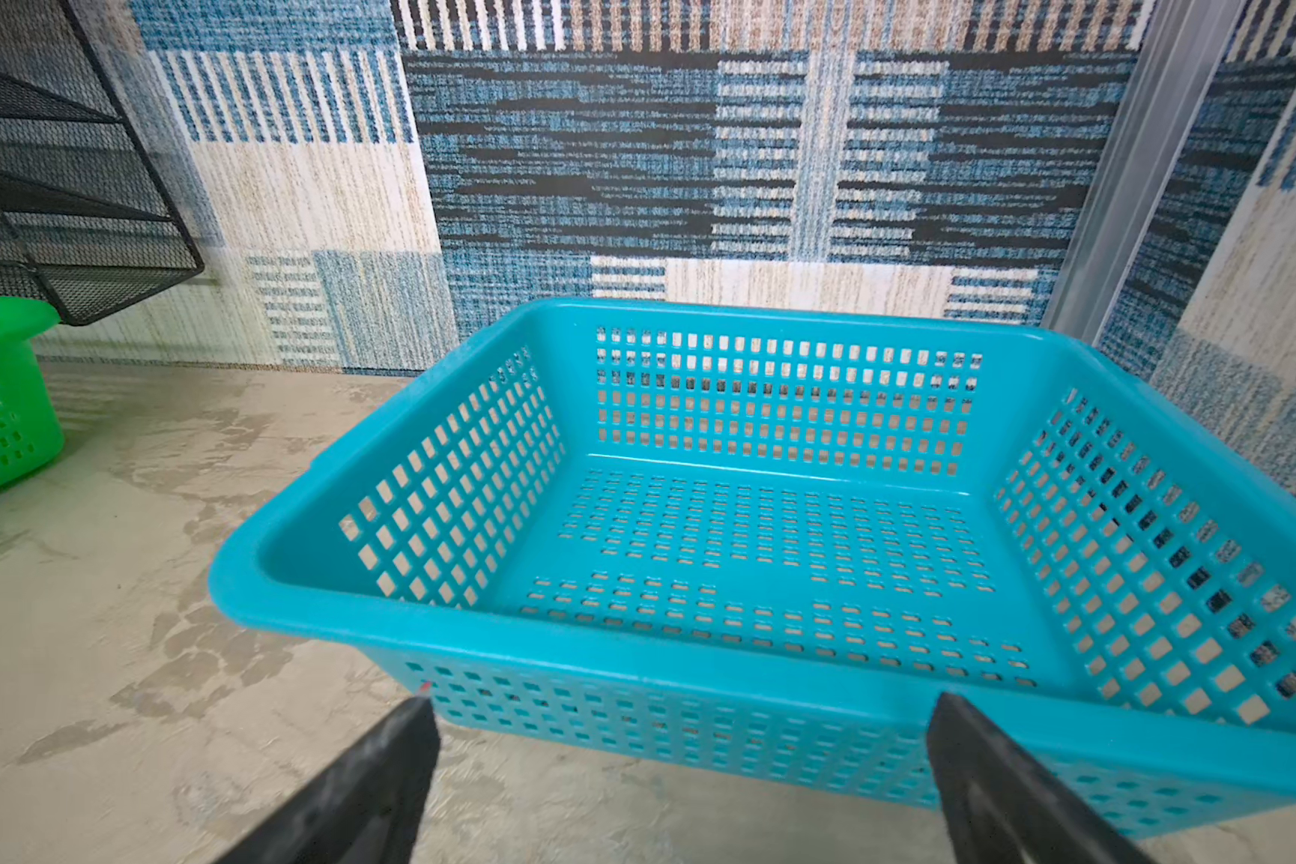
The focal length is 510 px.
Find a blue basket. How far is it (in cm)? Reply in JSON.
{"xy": [683, 532], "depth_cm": 31.2}
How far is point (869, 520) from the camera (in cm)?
32.6
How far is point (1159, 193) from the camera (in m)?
0.369
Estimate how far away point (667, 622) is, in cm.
25.7
